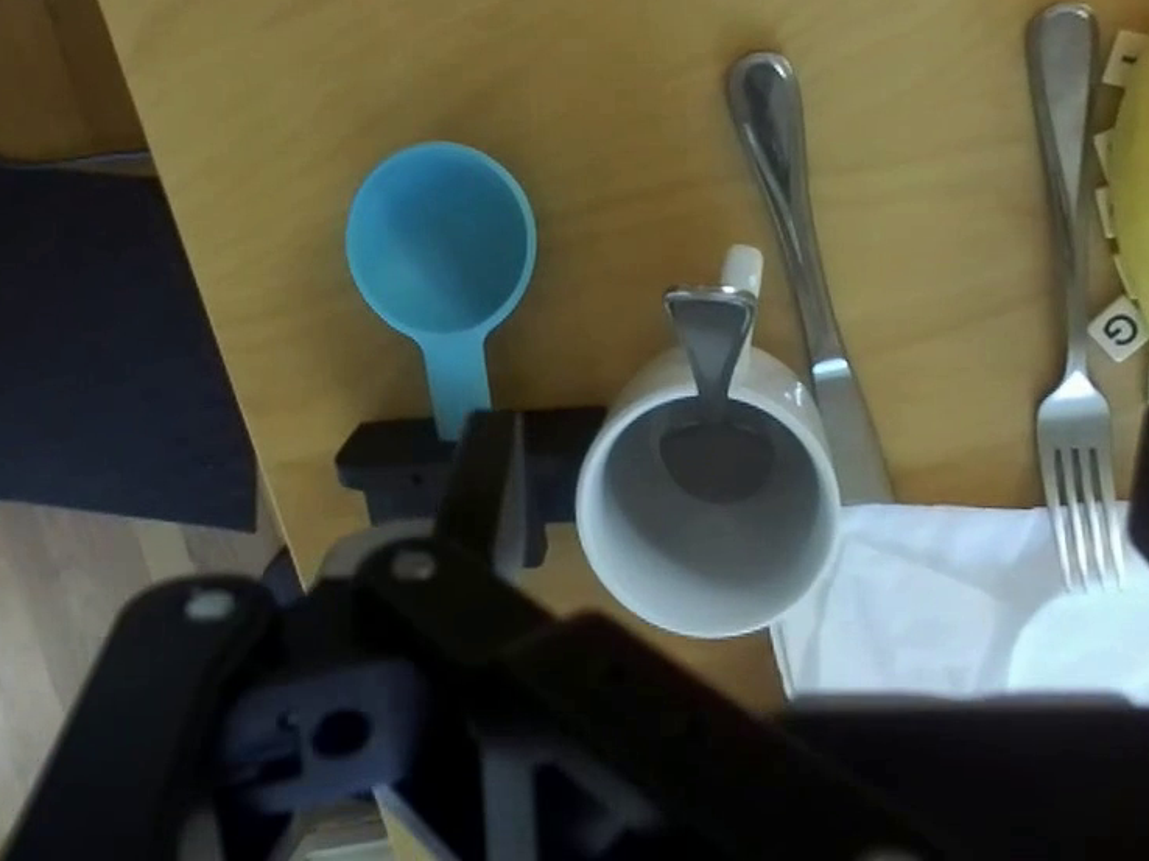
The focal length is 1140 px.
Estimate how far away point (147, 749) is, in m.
0.089
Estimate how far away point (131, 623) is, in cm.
10.5
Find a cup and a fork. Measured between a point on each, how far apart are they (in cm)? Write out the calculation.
Cup: at (442, 224), depth ≈ 44.8 cm
Fork: at (1071, 422), depth ≈ 43.1 cm
Gap across the image ≈ 25.2 cm
Depth gap = 44.8 - 43.1 = 1.7 cm
Straight-line distance = √(gap across the image² + depth gap²) = √(25.2² + 1.7²) = 25.3 cm
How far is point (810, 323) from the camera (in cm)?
43.7
